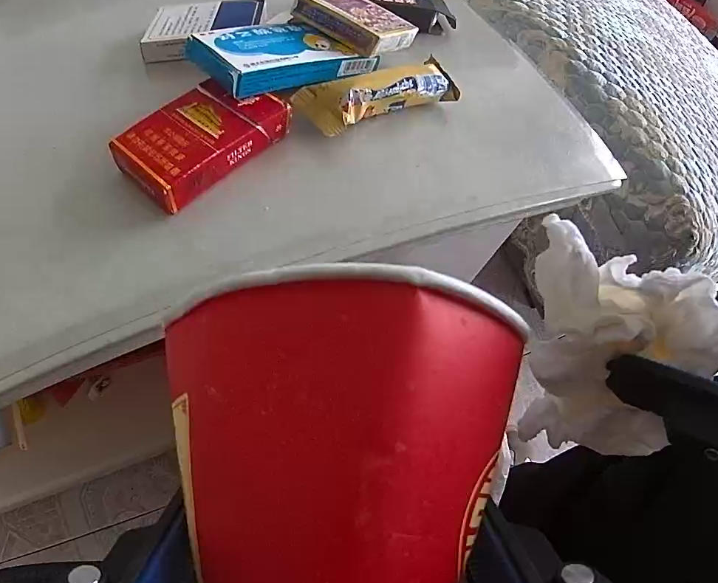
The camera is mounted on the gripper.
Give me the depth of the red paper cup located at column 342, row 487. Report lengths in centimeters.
The camera is 7.2 cm from the red paper cup located at column 342, row 487.

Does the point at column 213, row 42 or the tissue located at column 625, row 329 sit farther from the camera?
The point at column 213, row 42 is further away.

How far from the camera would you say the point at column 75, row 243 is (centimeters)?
Looks like 21.3 cm.

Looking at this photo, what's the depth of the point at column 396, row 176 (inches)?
I'd estimate 10.4 in.

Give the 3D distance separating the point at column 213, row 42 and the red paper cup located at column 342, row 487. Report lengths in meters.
Just about 0.259 m.

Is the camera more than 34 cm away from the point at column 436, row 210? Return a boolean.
False

